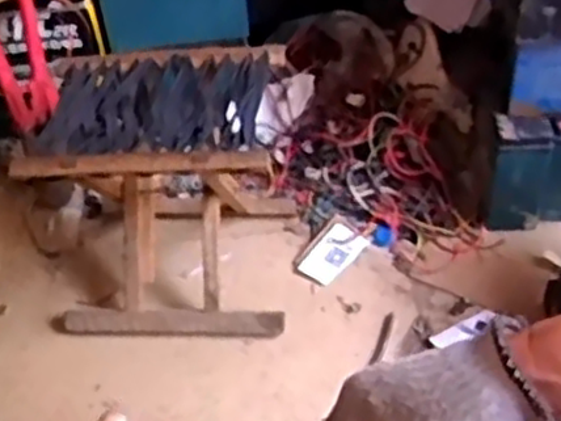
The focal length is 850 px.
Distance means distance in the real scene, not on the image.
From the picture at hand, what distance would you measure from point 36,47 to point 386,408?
3.457ft

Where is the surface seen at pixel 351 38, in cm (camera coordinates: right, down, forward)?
(11.5, -28.1, 143.1)

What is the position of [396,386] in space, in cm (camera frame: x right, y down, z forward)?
(5.8, 8.9, 43.2)

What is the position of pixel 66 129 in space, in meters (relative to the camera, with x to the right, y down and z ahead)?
(-0.265, -0.099, 1.047)

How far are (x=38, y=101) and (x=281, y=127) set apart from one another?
0.394m

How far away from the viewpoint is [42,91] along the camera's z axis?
1.328 metres

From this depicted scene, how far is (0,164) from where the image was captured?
1.434m

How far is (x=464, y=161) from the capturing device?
4.470 feet

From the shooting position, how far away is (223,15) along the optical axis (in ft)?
4.593

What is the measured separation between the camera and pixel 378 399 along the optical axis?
43.2 cm

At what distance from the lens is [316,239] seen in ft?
4.144

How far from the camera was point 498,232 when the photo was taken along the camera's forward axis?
1.267 metres

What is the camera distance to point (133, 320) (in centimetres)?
116.9

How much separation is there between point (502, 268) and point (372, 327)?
21.4 centimetres

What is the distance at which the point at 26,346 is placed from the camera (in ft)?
3.771
